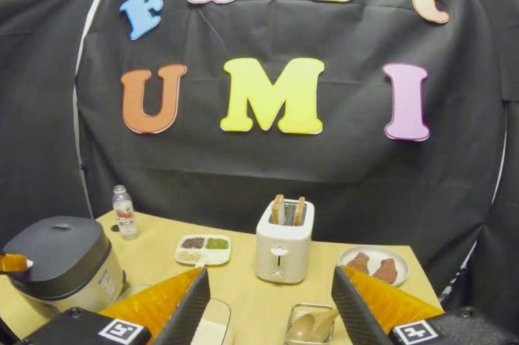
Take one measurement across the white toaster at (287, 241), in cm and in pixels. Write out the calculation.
True size ~ 11.5 cm
Edge pixels: (257, 237), (309, 244)
Size in pixels = sqrt((309 - 257)**2 + (244 - 237)**2) = 52 px
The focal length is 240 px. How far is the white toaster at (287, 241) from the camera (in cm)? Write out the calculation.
Distance = focal length * true size / size in pixels = 240 * 11.5 / 52 = 53.1 cm
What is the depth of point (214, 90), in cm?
82.1
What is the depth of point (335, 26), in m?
0.699
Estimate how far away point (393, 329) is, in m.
0.065
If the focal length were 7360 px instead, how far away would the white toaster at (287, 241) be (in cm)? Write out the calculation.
Distance = focal length * true size / size in pixels = 7360 * 11.5 / 52 = 1627.7 cm
